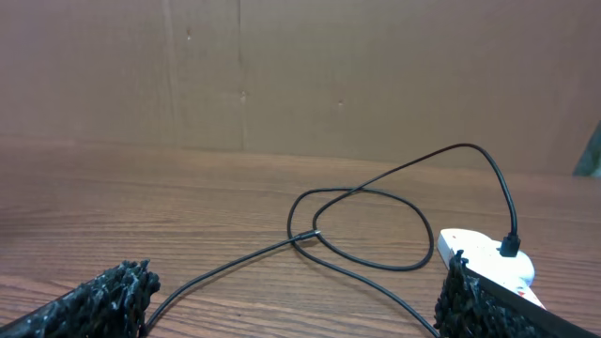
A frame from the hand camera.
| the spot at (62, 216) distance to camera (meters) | 0.421 |
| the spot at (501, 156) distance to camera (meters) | 0.600 |
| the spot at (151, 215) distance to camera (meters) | 0.429 |
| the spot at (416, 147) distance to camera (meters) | 0.610 |
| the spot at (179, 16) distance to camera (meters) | 0.557 |
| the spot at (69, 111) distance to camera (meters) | 0.654 |
